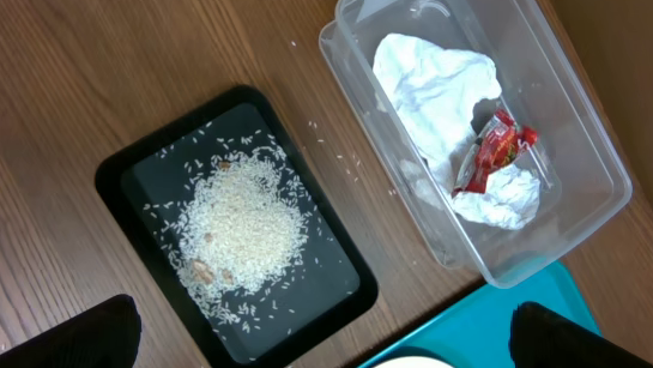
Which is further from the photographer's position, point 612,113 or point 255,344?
point 612,113

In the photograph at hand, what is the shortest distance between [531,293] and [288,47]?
0.420 metres

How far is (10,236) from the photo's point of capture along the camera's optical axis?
390 millimetres

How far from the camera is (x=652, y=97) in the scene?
446mm

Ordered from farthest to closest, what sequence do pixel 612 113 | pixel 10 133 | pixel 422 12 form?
pixel 612 113 → pixel 422 12 → pixel 10 133

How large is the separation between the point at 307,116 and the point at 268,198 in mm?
102

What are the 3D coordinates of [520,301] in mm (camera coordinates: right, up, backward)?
(241, -146, -480)

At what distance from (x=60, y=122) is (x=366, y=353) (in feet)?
1.359

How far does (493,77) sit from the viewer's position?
1.478 ft

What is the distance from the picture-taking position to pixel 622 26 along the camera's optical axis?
44.0 cm

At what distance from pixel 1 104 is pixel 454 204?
1.598 ft

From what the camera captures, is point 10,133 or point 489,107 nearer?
point 10,133

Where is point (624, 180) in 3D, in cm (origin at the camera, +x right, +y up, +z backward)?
(29.9, 0.4, -38.6)

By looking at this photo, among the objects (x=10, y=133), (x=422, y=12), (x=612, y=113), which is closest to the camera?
(x=10, y=133)

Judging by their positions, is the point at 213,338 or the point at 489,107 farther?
the point at 489,107

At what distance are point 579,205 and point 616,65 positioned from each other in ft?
0.620

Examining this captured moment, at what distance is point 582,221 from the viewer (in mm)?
395

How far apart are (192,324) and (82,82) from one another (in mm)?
280

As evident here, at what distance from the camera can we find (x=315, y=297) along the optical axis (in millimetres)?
439

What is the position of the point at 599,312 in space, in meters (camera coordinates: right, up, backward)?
(0.355, -0.167, -0.502)

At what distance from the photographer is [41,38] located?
399 mm

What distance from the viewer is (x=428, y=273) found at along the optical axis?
1.519 ft

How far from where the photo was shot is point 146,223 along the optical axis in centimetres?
41.0
